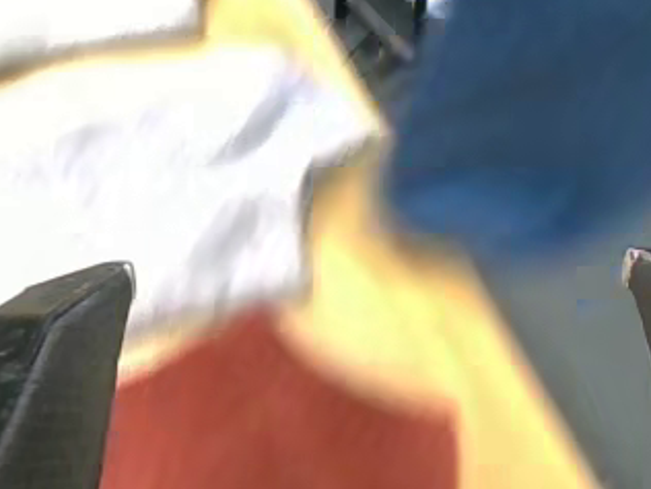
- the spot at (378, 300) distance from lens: 10.2 inches
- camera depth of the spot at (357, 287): 10.2 inches
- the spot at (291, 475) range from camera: 9.3 inches
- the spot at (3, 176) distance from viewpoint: 9.9 inches
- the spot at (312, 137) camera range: 10.6 inches
